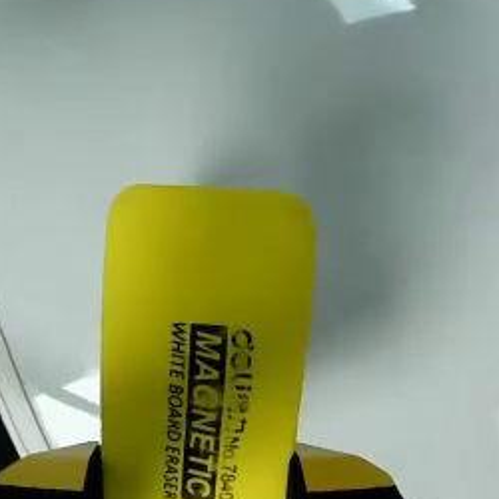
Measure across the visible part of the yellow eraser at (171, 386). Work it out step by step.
True size ≈ 4.3 cm
Endpoints: (101, 384), (301, 392)
Apparent size = sqrt((301 - 101)^2 + (392 - 384)^2) = 200 px
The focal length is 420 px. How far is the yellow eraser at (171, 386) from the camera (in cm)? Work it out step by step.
Distance = focal length * true size / apparent size = 420 * 4.3 / 200 = 9.0 cm
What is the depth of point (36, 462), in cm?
8.3
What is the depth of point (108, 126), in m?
0.182
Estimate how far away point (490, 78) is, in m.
0.180
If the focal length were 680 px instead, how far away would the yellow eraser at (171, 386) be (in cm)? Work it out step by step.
Distance = focal length * true size / apparent size = 680 * 4.3 / 200 = 14.6 cm
